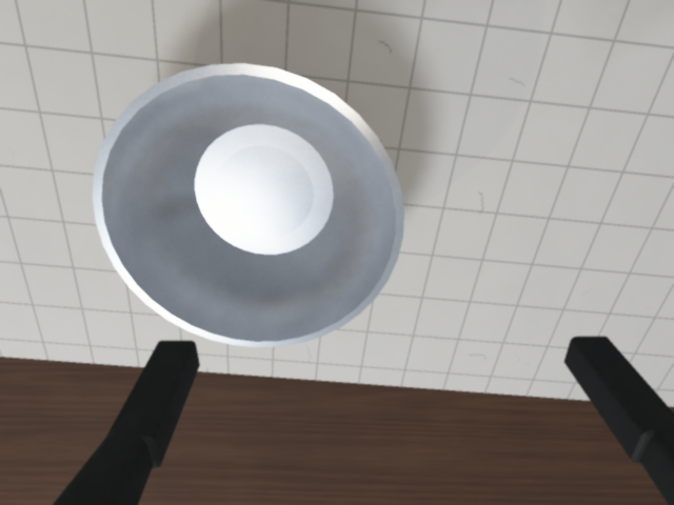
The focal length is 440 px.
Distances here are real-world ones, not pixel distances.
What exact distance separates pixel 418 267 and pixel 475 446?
0.138 meters

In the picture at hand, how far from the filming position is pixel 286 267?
0.201m

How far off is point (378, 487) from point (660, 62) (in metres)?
0.279

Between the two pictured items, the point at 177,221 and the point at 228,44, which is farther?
the point at 177,221

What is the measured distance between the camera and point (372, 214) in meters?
0.176

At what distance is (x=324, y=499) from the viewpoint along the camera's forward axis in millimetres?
299

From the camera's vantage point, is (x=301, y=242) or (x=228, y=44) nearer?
(x=228, y=44)

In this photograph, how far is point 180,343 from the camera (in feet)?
0.296

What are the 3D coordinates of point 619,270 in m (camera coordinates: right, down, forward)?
(0.136, 0.009, 0.212)

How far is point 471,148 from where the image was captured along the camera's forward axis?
18.3cm

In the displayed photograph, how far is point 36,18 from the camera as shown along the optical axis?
16.0cm

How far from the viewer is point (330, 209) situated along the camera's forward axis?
192 millimetres

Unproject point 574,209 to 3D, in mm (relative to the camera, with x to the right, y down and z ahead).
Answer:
(106, -19, 196)

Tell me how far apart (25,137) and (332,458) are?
238 mm

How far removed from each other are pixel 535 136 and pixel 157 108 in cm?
14.6

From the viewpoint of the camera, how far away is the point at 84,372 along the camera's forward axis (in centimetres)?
24.3

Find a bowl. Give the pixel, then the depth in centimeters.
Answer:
[248, 205], 19.1 centimeters
